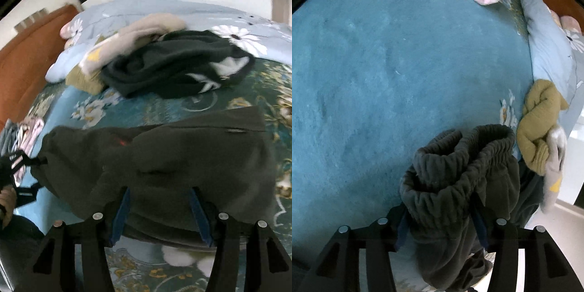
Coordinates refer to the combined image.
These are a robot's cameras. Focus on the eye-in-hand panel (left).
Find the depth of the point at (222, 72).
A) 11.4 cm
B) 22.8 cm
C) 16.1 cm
B
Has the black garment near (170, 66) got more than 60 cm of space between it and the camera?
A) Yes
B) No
B
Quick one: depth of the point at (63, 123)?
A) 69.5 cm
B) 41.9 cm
B
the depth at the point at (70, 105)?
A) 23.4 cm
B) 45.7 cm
B
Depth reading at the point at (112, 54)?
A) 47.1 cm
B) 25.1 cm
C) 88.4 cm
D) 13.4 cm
B
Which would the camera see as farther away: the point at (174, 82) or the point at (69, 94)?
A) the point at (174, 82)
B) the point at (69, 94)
B
